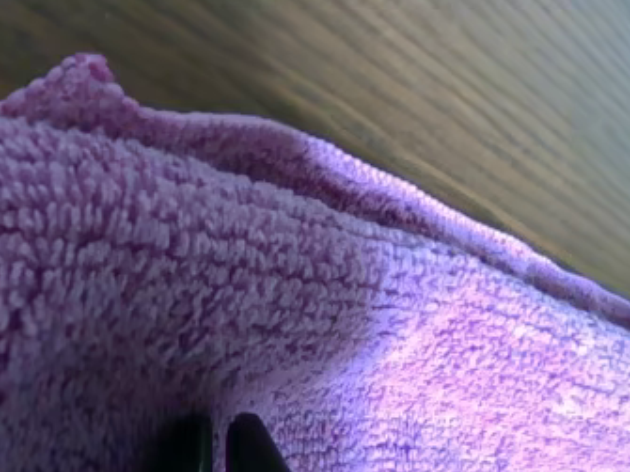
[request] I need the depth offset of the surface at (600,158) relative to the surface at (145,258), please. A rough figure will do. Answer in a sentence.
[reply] The surface at (600,158) sits deeper in the scene than the surface at (145,258), by 16 centimeters.
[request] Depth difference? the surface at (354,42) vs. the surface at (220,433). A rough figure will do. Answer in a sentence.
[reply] Along the optical axis, the surface at (354,42) lies beyond the surface at (220,433) by 4 centimeters.
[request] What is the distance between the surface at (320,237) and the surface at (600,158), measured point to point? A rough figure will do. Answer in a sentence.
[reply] Measured in 3D, the distance from the surface at (320,237) to the surface at (600,158) is 17 centimeters.
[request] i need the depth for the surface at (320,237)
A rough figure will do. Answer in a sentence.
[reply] The surface at (320,237) sits 10 centimeters from the camera.
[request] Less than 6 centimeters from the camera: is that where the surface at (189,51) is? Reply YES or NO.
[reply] NO.
